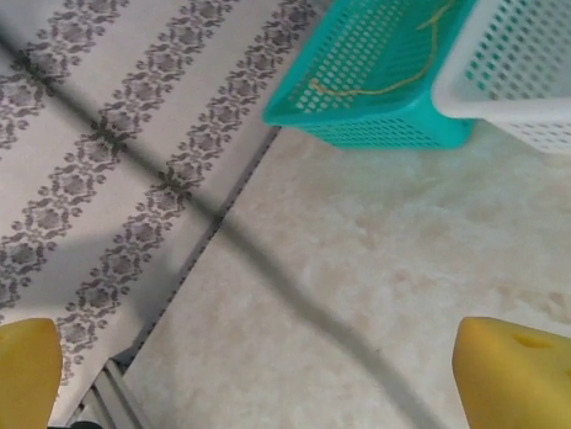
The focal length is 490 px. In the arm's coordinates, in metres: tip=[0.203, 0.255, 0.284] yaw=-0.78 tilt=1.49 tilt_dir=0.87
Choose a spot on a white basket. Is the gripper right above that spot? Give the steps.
White basket: at (548, 58)
Spot straight below the gripper: below the picture
Gap right in the picture: about 0.135 m
Gap up in the picture: about 0.339 m
Picture right, in the arm's axes = (cos(yaw), sin(yaw)) = (cos(-0.78), sin(-0.78)) = (0.711, -0.703)
Picture up, in the arm's axes = (-sin(yaw), cos(yaw)) = (0.703, 0.711)
Move = gap right * picture right + gap up * picture up = 0.135 * (0.711, -0.703) + 0.339 * (0.703, 0.711) = (0.334, 0.146) m
Target = tip + move = (0.203, 0.255) + (0.334, 0.146) = (0.537, 0.401) m
Length of the move = sqrt(0.334^2 + 0.146^2) = 0.365 m
Lined up (within 0.02 m)? 0.365 >= 0.02, so no
